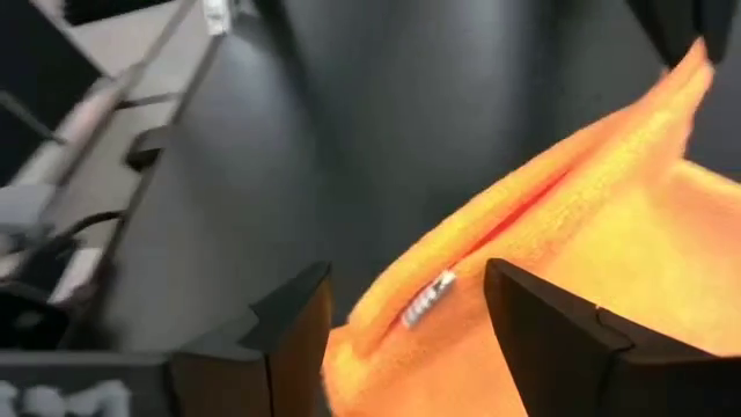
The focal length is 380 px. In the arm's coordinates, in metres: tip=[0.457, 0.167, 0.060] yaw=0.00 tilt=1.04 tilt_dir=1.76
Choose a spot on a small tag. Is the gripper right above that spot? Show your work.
Small tag: pixel (427, 304)
Where the gripper would land: (415, 289)
Gap right in the picture ~ 0.003 m
Gap up in the picture ~ -0.003 m
Picture right, in the arm's axes = (cos(yaw), sin(yaw)) = (cos(0.00), sin(0.00)) = (1.000, 0.000)
Picture up, in the arm's axes = (-sin(yaw), cos(yaw)) = (0.000, 1.000)
Move = gap right * picture right + gap up * picture up = 0.003 * (1.000, 0.000) + (-0.003) * (0.000, 1.000) = (0.003, -0.003) m
Target = tip + move = (0.457, 0.167) + (0.003, -0.003) = (0.460, 0.164) m
Length of the move = sqrt(0.003**2 + (-0.003)**2) = 0.004 m
Lined up (within 0.02 m)? 0.004 < 0.02, so yes
